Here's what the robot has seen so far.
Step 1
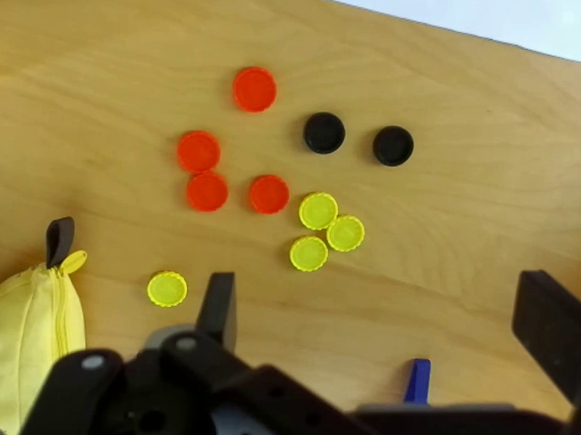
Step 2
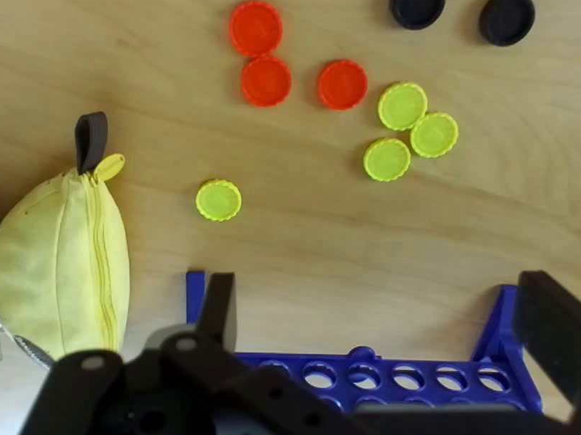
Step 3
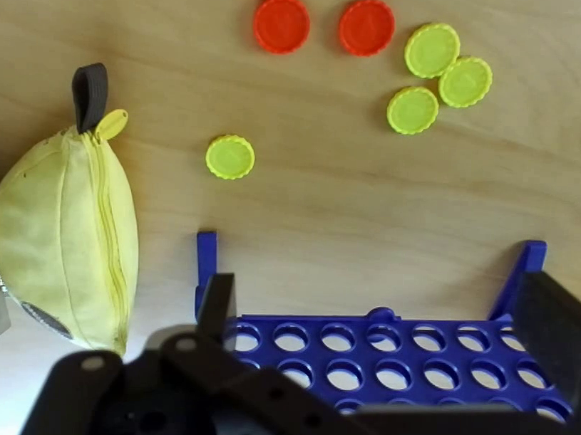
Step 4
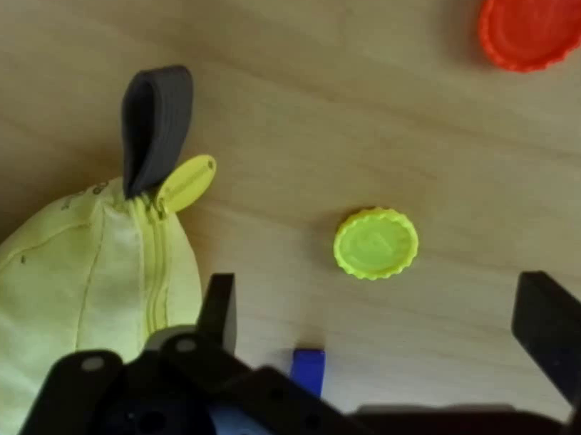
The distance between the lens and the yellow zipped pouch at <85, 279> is 17.0 cm.
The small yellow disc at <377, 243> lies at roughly 20.2 cm from the camera.
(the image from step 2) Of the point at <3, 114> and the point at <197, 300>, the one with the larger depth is the point at <197, 300>.
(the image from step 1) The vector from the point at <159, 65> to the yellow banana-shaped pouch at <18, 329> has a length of 22.2 cm.
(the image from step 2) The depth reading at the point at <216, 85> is 33.2 cm.
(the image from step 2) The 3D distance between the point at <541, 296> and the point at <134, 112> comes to 27.3 cm.
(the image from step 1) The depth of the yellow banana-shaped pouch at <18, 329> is 38.8 cm.
